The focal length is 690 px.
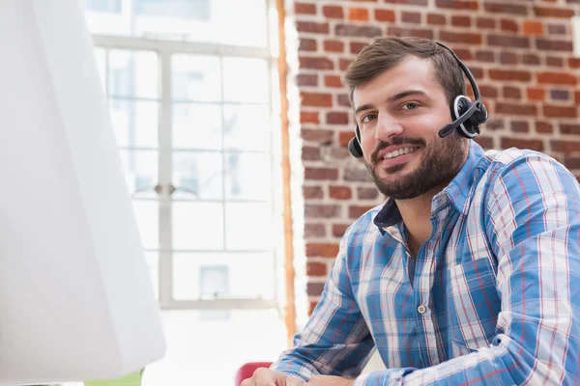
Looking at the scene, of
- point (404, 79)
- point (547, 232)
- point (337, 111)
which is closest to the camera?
point (547, 232)

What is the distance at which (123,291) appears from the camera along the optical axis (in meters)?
0.35

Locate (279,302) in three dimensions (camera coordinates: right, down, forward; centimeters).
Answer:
(-4, 47, 297)

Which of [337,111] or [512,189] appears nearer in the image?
[512,189]

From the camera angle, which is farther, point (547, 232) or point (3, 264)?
point (547, 232)

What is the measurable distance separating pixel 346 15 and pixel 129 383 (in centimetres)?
210

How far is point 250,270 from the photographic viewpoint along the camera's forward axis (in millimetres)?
2990

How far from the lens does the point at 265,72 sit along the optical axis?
124 inches

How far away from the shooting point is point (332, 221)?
108 inches

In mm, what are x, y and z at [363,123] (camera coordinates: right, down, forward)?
(159, -151, 1479)

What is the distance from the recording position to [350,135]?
9.21 feet

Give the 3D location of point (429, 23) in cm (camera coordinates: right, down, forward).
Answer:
(61, -74, 300)

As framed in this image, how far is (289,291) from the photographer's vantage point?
2.82m

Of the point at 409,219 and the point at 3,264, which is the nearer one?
the point at 3,264

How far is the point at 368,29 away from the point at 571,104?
3.28 ft

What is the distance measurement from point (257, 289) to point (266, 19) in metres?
1.24

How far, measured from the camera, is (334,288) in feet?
5.03

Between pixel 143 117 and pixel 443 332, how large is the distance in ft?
6.62

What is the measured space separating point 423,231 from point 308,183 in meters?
1.37

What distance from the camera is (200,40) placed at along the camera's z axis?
312 cm

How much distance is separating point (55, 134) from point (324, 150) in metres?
2.47

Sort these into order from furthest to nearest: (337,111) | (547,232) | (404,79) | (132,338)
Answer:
(337,111)
(404,79)
(547,232)
(132,338)

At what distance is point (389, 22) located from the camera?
2.96 meters
